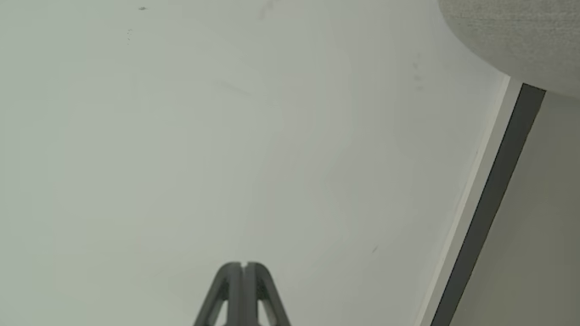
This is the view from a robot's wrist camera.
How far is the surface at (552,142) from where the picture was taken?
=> In this image, the depth of the surface at (552,142) is roughly 65.8 cm.
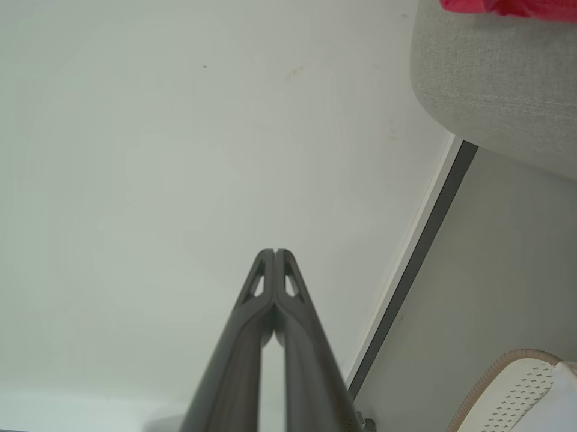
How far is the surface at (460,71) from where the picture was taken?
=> In this image, the depth of the surface at (460,71) is roughly 26.3 cm.
